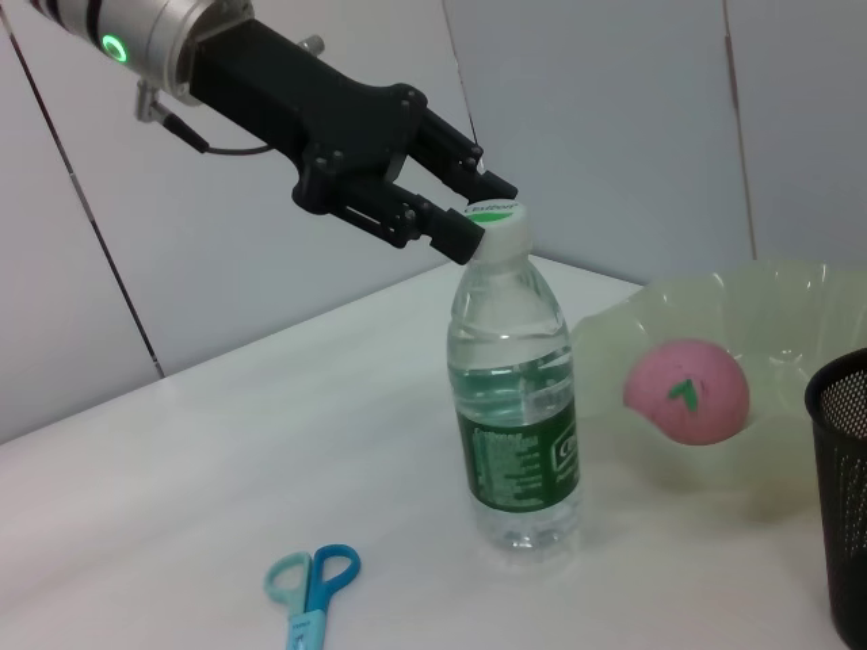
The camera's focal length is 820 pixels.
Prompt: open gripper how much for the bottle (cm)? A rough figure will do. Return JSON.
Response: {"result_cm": 6}

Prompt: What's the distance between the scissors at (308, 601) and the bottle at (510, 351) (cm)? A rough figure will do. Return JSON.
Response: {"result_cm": 18}

